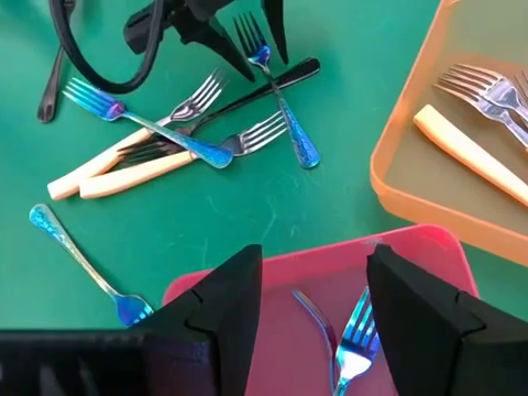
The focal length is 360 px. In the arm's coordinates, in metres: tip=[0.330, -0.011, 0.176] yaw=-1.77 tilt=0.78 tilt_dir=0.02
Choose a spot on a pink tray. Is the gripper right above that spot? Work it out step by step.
Pink tray: pixel (323, 270)
Going straight down, the gripper lands at: (343, 314)
Offset right in the picture: about -0.012 m
Offset up in the picture: about 0.031 m
Picture right, in the arm's axes = (cos(yaw), sin(yaw)) = (cos(-1.77), sin(-1.77)) = (-0.198, -0.980)
Picture up, in the arm's axes = (-sin(yaw), cos(yaw)) = (0.980, -0.198)
Move = offset right * picture right + offset up * picture up = -0.012 * (-0.198, -0.980) + 0.031 * (0.980, -0.198) = (0.033, 0.006) m
Target = tip + move = (0.330, -0.011) + (0.033, 0.006) = (0.363, -0.005) m
Distance to move = sqrt(0.033^2 + 0.006^2) = 0.034 m
Lined up (within 0.02 m)? 0.034 >= 0.02, so no
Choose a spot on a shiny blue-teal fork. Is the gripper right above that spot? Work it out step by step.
Shiny blue-teal fork: pixel (81, 92)
Going straight down, the gripper lands at: (343, 314)
Offset right in the picture: about -0.266 m
Offset up in the picture: about 0.232 m
Picture right, in the arm's axes = (cos(yaw), sin(yaw)) = (cos(-1.77), sin(-1.77)) = (-0.198, -0.980)
Picture up, in the arm's axes = (-sin(yaw), cos(yaw)) = (0.980, -0.198)
Move = offset right * picture right + offset up * picture up = -0.266 * (-0.198, -0.980) + 0.232 * (0.980, -0.198) = (0.280, 0.215) m
Target = tip + move = (0.330, -0.011) + (0.280, 0.215) = (0.610, 0.204) m
Distance to move = sqrt(0.280^2 + 0.215^2) = 0.353 m
Lined up (within 0.02 m)? 0.353 >= 0.02, so no
